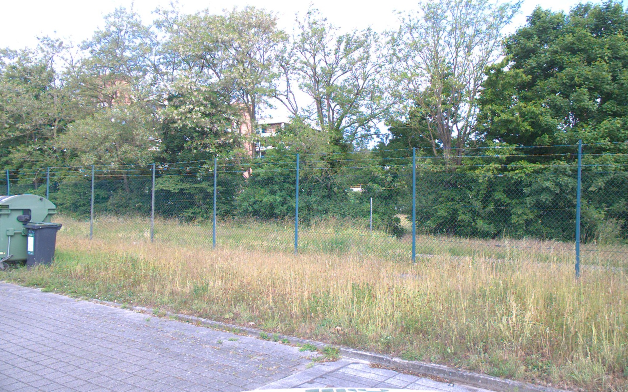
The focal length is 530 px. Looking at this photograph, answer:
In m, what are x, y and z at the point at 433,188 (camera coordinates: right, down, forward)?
(5.23, -0.17, 24.15)

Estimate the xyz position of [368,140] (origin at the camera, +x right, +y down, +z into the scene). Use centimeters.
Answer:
(277, -282, 2971)

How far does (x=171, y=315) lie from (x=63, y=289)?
2669 mm

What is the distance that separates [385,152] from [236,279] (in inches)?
839

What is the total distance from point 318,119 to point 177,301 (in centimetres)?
2292

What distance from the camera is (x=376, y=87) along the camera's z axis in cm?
2691

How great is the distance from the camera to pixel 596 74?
65.7ft

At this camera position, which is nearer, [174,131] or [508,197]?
[508,197]

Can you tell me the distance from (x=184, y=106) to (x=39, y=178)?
74.2ft

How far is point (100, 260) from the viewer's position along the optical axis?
447 inches

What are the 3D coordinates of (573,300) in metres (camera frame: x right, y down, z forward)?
(2.80, 1.12, 5.81)

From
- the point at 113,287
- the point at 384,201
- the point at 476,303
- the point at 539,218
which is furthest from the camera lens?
the point at 384,201

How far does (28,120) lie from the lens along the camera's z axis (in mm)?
46072

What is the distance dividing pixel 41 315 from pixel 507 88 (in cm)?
1926

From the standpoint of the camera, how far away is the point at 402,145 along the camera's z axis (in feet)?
92.2

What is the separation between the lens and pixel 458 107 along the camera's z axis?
24082 millimetres

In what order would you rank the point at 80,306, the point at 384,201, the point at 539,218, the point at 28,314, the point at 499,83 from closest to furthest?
the point at 28,314 < the point at 80,306 < the point at 539,218 < the point at 499,83 < the point at 384,201

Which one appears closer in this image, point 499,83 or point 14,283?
point 14,283

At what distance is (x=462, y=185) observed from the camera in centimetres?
2416

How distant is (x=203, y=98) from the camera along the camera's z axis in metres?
29.8

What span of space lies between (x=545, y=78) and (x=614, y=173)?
5.38 meters

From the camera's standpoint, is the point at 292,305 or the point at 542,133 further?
the point at 542,133

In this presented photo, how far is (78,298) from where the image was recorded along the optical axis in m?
7.75
